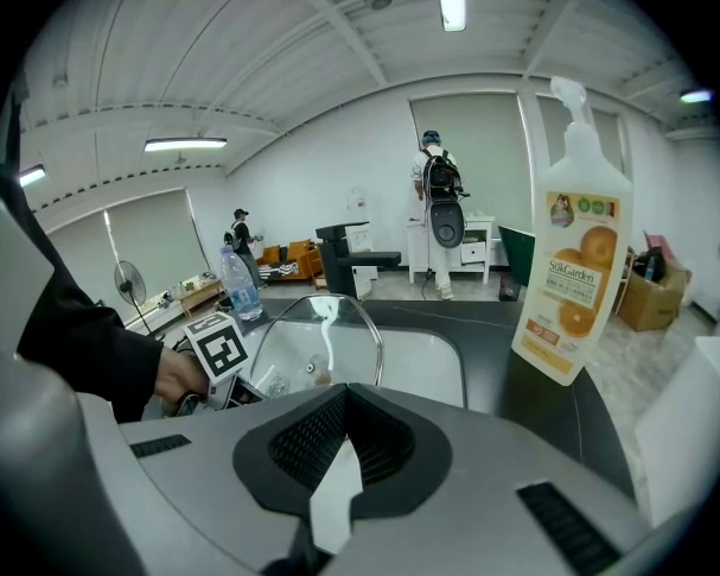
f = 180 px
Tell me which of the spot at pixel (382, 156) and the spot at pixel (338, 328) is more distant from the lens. The spot at pixel (382, 156)
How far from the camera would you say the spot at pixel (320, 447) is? 0.07 meters
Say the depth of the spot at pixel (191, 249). 2.77 meters
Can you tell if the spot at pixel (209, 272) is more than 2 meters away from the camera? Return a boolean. True
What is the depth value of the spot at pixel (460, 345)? 0.24 meters
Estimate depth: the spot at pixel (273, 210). 3.17 meters
